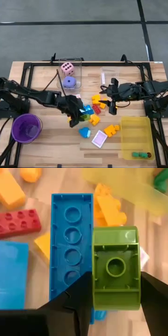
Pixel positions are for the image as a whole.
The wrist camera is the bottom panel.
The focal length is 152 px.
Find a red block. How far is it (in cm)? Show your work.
Position in the image: (16, 221)
Opposite edges: (13, 211), (17, 235)
Size in pixels = sqrt((17 - 13)^2 + (235 - 211)^2) = 24 px
Physical size: about 3.6 cm
Depth = focal length * physical size / size in pixels = 152 * 3.6 / 24 = 22.8 cm
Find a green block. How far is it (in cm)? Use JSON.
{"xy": [115, 269], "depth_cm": 10.6}
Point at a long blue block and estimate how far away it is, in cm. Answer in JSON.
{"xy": [69, 242], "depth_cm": 12.9}
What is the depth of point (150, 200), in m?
0.34
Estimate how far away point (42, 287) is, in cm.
22.7
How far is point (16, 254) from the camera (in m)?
0.20
